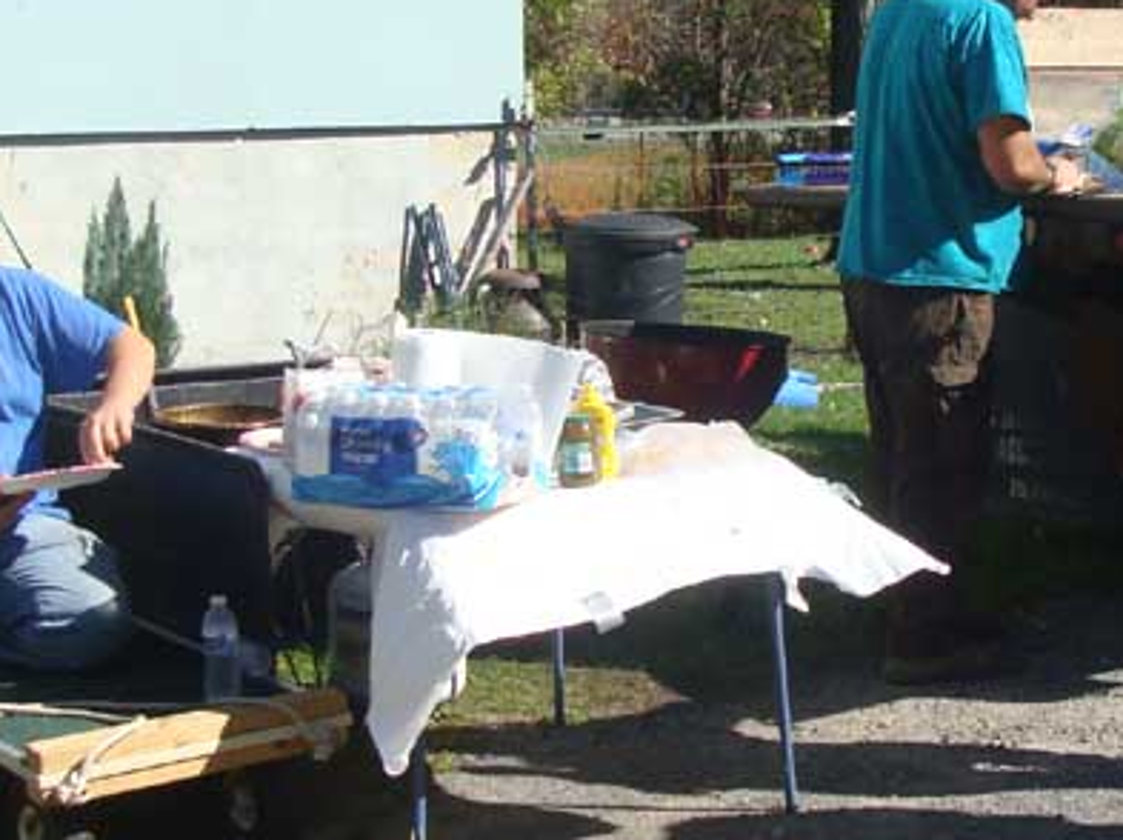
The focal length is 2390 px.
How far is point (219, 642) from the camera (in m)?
4.969
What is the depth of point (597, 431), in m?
5.043
